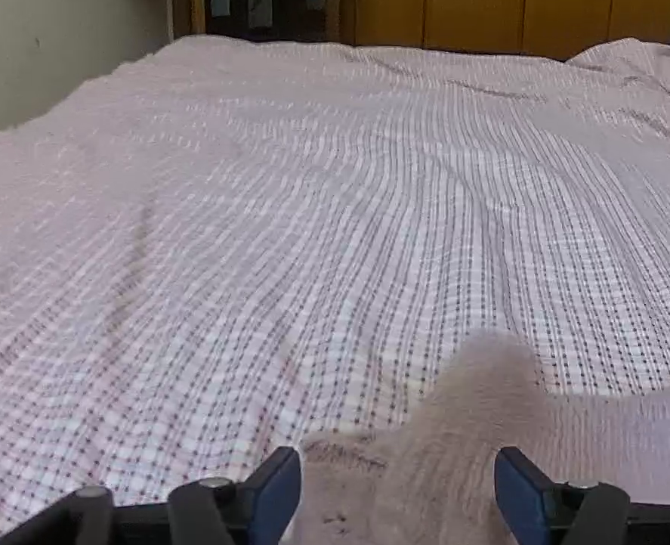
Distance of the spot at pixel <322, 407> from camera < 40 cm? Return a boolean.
True

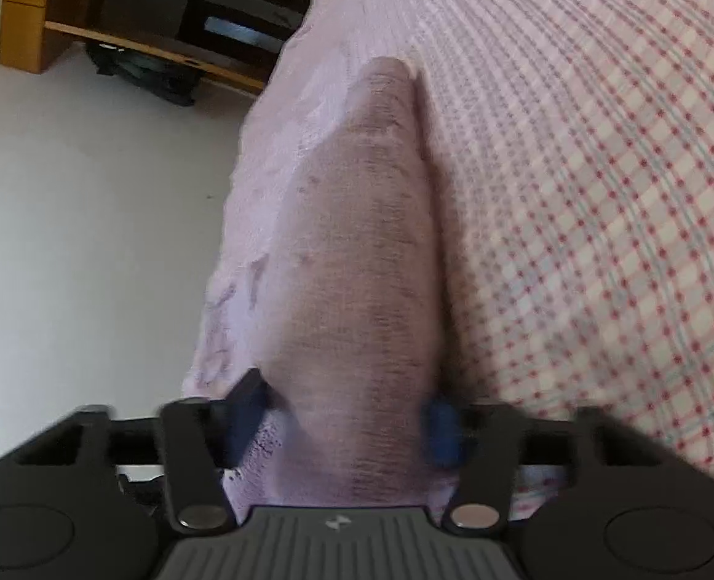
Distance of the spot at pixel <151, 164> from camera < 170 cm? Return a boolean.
False

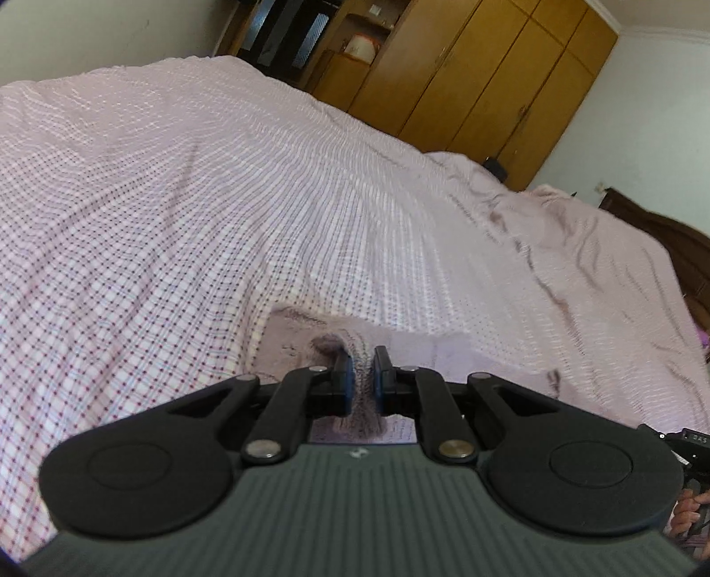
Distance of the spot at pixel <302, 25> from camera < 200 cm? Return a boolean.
False

